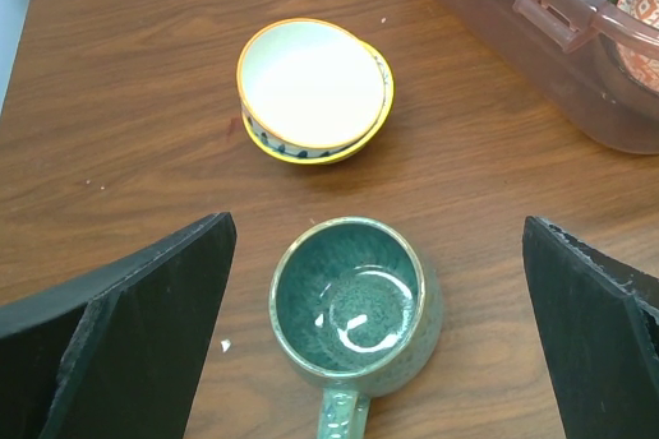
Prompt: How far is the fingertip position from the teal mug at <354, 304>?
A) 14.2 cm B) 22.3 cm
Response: B)

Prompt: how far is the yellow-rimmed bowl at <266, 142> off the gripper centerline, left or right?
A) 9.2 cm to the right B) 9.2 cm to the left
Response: B)

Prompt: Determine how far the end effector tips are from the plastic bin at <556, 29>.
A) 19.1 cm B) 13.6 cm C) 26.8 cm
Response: A)

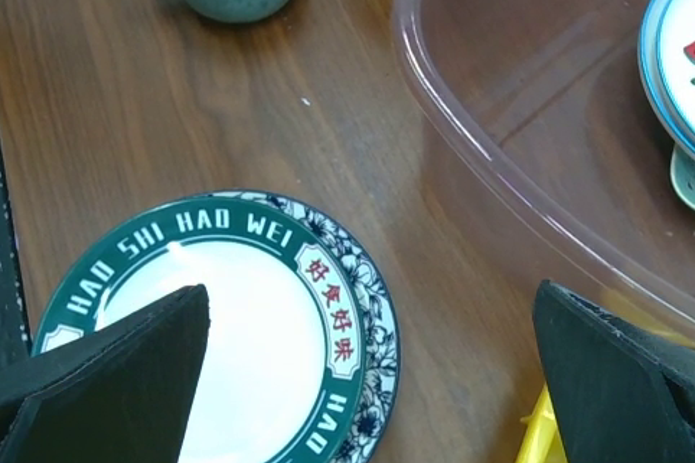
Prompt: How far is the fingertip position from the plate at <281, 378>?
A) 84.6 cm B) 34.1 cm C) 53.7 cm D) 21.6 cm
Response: D)

